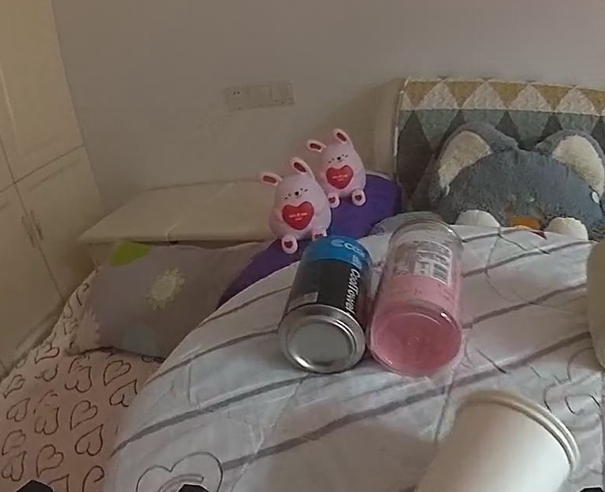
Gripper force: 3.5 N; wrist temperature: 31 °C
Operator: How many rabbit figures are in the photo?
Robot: There are two rabbit figures.
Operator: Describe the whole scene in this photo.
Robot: The photo shows a bedroom with cylindrical containers lying on a white, striped quilt. Pink toys, a plush animal cushion and a patterned pillow sit behind them, with a pale wall in the background.
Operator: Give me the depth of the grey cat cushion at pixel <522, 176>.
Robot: Approx. 90.3 cm.
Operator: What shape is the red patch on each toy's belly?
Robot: Each red patch is shaped like a heart.
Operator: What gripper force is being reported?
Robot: 3.5 N
